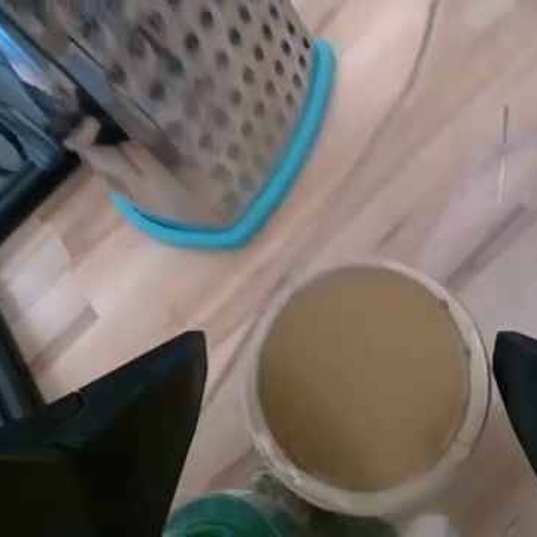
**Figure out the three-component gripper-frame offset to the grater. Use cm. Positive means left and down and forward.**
[5.6, -6.6, 12.8]

